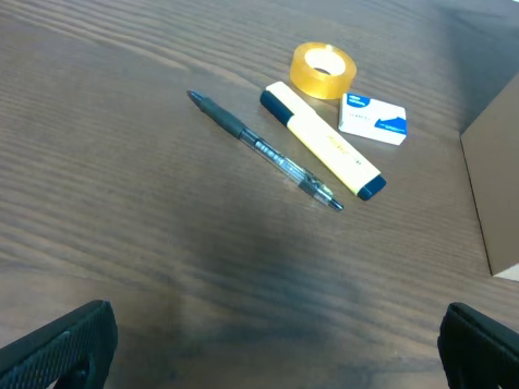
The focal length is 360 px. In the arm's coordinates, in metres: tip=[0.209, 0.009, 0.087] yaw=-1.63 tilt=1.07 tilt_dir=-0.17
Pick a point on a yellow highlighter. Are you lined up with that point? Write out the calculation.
Yellow highlighter: at (339, 156)
Going straight down, the gripper lands at: (231, 375)
Error right in the picture ~ 0.064 m
Error up in the picture ~ 0.141 m
Picture right, in the arm's axes = (cos(yaw), sin(yaw)) = (cos(-1.63), sin(-1.63)) = (-0.059, -0.998)
Picture up, in the arm's axes = (-sin(yaw), cos(yaw)) = (0.998, -0.059)
Move = error right * picture right + error up * picture up = 0.064 * (-0.059, -0.998) + 0.141 * (0.998, -0.059) = (0.137, -0.072) m
Goal = tip + move = (0.209, 0.009) + (0.137, -0.072) = (0.346, -0.063) m
Length of the move = sqrt(0.137**2 + (-0.072)**2) = 0.155 m
Lined up (within 0.02 m)? 0.155 >= 0.02, so no
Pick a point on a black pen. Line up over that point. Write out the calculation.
Black pen: at (230, 123)
Going straight down, the gripper lands at: (231, 375)
Error right in the picture ~ -0.015 m
Error up in the picture ~ 0.161 m
Picture right, in the arm's axes = (cos(yaw), sin(yaw)) = (cos(-1.63), sin(-1.63)) = (-0.059, -0.998)
Picture up, in the arm's axes = (-sin(yaw), cos(yaw)) = (0.998, -0.059)
Move = error right * picture right + error up * picture up = -0.015 * (-0.059, -0.998) + 0.161 * (0.998, -0.059) = (0.162, 0.005) m
Goal = tip + move = (0.209, 0.009) + (0.162, 0.005) = (0.371, 0.014) m
Length of the move = sqrt(0.162**2 + 0.005**2) = 0.162 m
Lined up before moving (within 0.02 m)? 0.162 >= 0.02, so no
